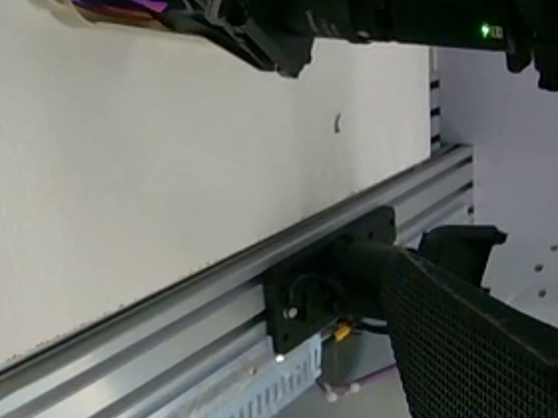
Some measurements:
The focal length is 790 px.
Input: Which is at a greater distance from the camera, the spot at column 208, row 192 or the spot at column 86, row 108? Return JSON.
Output: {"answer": "spot at column 208, row 192"}
Input: distance camera the spot at column 287, row 64
Give it in centimeters. Return JSON.
Output: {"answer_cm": 40}
Input: What depth would a depth sensor at the camera report for the spot at column 283, row 28 (centimeters)? Return JSON.
Output: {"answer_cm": 37}
Input: Is the distance from the camera to the spot at column 218, row 305 greater than the distance to the spot at column 379, row 32? Return JSON.
Output: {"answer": true}
Input: The spot at column 337, row 116 is how far from the camera (centimeters)? Return JSON.
Output: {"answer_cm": 66}
